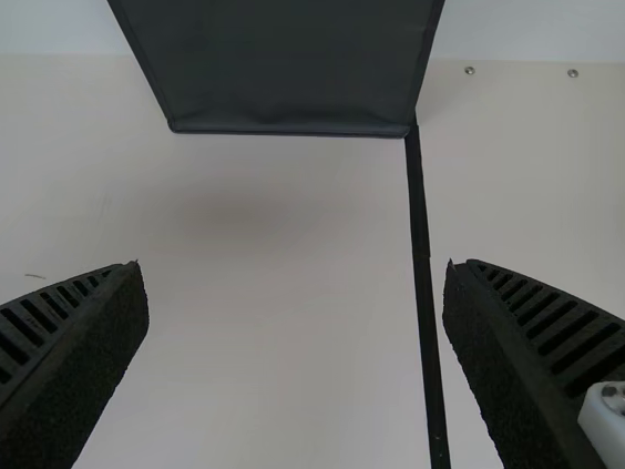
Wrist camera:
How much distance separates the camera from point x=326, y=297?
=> 44.6 centimetres
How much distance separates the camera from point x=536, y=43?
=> 56.4 centimetres
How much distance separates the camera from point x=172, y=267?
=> 46.3 centimetres
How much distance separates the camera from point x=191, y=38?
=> 42.0 centimetres
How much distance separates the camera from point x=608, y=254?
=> 46.3 centimetres
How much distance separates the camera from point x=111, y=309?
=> 9.7 centimetres
